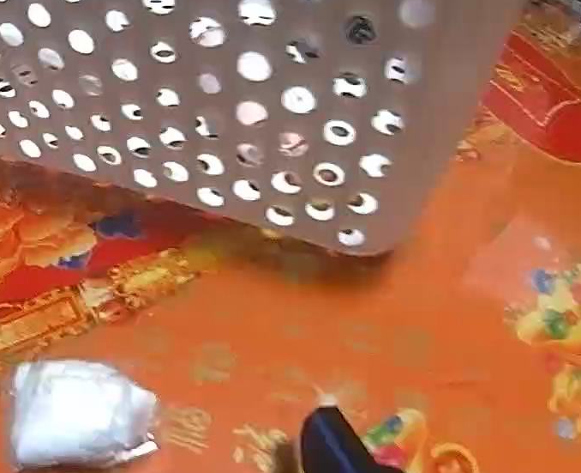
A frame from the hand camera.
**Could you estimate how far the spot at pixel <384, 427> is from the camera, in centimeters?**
Approximately 15 cm.

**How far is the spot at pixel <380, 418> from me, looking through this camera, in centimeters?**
Around 15 cm.

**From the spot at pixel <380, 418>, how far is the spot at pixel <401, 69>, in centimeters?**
Approximately 10 cm.

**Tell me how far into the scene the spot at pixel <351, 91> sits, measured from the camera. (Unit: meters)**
Roughly 0.12 m from the viewpoint.

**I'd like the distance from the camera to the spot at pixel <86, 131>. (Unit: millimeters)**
154 mm, roughly.

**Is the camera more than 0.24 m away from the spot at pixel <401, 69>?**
no

